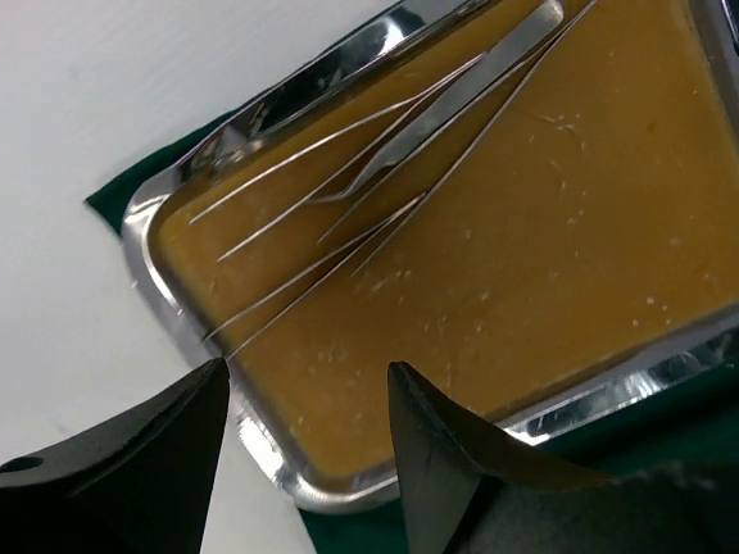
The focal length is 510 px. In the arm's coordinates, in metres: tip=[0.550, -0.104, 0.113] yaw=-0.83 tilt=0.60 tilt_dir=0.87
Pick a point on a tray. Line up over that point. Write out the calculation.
Tray: pixel (703, 346)
Going straight down, the gripper lands at: (333, 300)
Gap right in the picture ≈ 0.160 m
Gap up in the picture ≈ -0.015 m
Picture right, in the arm's axes = (cos(yaw), sin(yaw)) = (cos(-0.83), sin(-0.83)) = (0.675, -0.738)
Picture up, in the arm's axes = (-sin(yaw), cos(yaw)) = (0.738, 0.675)
Move = gap right × picture right + gap up × picture up = 0.160 × (0.675, -0.738) + (-0.015) × (0.738, 0.675) = (0.097, -0.128) m
New position = tip + move = (0.550, -0.104) + (0.097, -0.128) = (0.647, -0.232) m
Distance to move = √(0.097² + (-0.128)²) = 0.161 m
Lined up before moving (within 0.02 m)? 0.161 ≥ 0.02, so no
